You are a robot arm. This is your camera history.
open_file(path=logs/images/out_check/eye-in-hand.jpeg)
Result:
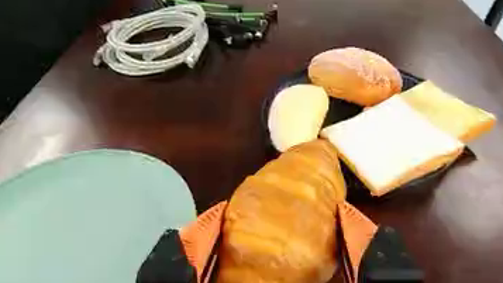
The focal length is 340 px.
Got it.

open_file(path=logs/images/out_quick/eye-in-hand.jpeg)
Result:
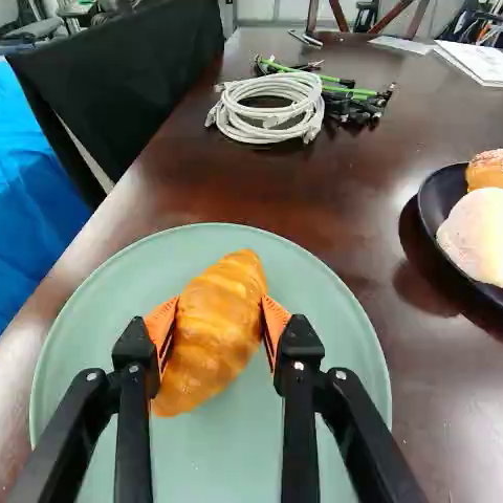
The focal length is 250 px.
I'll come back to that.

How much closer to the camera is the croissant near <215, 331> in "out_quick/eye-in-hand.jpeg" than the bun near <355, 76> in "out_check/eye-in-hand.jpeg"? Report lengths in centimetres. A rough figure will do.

27 cm

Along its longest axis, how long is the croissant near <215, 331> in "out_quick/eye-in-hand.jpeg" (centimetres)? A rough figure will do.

~11 cm

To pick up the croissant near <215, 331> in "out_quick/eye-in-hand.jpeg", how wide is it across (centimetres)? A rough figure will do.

~6 cm

